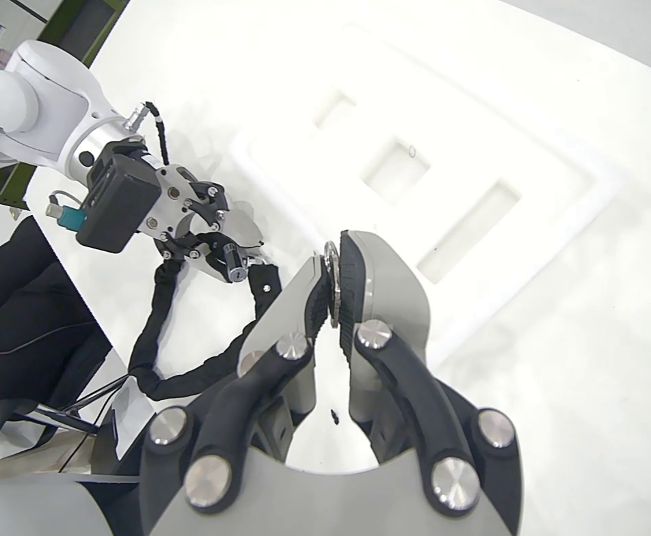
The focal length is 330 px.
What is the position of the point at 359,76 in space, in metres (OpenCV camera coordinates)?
(0.030, -0.186, 0.310)

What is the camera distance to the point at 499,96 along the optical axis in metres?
0.257

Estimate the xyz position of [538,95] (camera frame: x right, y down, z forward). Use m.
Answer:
(0.188, -0.153, 0.270)

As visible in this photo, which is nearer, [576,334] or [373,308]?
[373,308]

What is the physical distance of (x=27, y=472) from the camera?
729 millimetres

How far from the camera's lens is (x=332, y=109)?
330mm

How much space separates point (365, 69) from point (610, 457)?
396 millimetres

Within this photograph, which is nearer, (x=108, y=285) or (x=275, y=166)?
(x=275, y=166)

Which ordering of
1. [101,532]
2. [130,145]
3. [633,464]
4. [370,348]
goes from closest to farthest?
1. [370,348]
2. [633,464]
3. [130,145]
4. [101,532]

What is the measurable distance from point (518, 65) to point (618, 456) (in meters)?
0.343

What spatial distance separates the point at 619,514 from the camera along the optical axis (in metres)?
0.227

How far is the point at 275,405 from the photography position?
0.257 ft

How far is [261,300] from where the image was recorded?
13.91 inches

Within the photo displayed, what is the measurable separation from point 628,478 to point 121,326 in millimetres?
582

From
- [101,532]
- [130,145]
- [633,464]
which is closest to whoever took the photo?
[633,464]

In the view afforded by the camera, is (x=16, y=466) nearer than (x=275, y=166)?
No

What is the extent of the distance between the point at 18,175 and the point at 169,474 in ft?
3.967

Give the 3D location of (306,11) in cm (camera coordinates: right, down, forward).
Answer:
(-2.7, -31.4, 38.5)

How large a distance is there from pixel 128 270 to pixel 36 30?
1942 mm

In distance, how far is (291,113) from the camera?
1.101 ft

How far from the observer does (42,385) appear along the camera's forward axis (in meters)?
0.671

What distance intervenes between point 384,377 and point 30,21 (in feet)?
7.706

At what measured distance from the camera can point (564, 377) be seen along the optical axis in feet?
0.824
